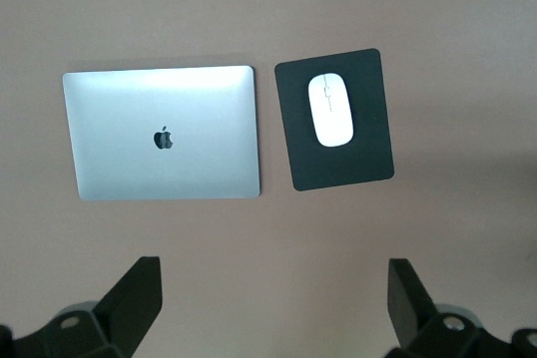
(1) If crop_x is updated from the white mouse's center x to the silver laptop's center x, does the crop move toward the right or left?
Solution: left
(2) Shifting my gaze from the silver laptop to the white mouse in this shot, do my eyes move right or left?
Solution: right
(3) From a fixed spot the same distance from both, which of the white mouse or the silver laptop would need more zoom to fill the frame?
Solution: the white mouse
(4) If someone wrote a minus sign in front of their answer for the length of the silver laptop minus the length of the white mouse, did they err?
Solution: yes
